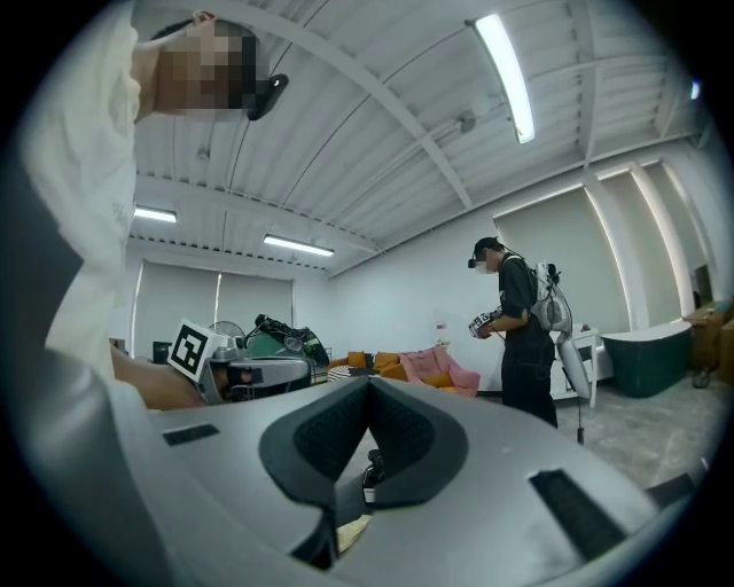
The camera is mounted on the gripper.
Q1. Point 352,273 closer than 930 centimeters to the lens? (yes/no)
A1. yes

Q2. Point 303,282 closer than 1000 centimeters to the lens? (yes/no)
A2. yes

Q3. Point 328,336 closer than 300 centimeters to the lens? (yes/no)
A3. no

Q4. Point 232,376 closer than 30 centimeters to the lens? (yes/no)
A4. yes

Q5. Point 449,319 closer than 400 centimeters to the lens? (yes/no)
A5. yes

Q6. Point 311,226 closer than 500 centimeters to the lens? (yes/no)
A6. yes

